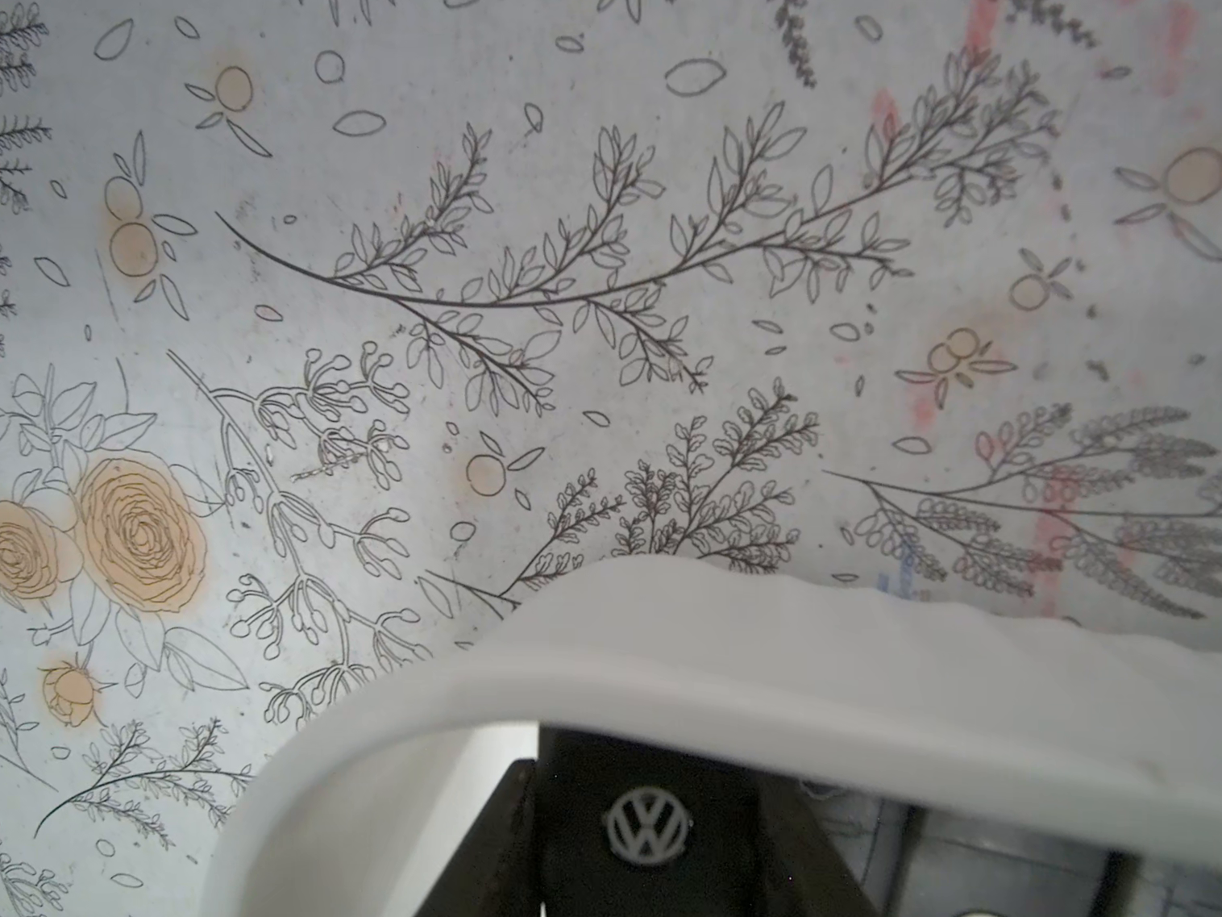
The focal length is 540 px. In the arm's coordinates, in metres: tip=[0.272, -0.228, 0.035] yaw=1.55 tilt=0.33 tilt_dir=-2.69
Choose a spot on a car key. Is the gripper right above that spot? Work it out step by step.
Car key: at (648, 881)
Where the gripper would land: (636, 778)
Offset right in the picture ≈ 0.004 m
Offset up in the picture ≈ 0.001 m
Picture right, in the arm's axes = (cos(yaw), sin(yaw)) = (cos(1.55), sin(1.55)) = (0.021, 1.000)
Picture up, in the arm's axes = (-sin(yaw), cos(yaw)) = (-1.000, 0.021)
Move = offset right * picture right + offset up * picture up = 0.004 * (0.021, 1.000) + 0.001 * (-1.000, 0.021) = (-0.001, 0.004) m
Target = tip + move = (0.272, -0.228) + (-0.001, 0.004) = (0.271, -0.224) m
Length of the move = sqrt((-0.001)^2 + 0.004^2) = 0.004 m
Lined up (within 0.02 m)? 0.004 < 0.02, so yes
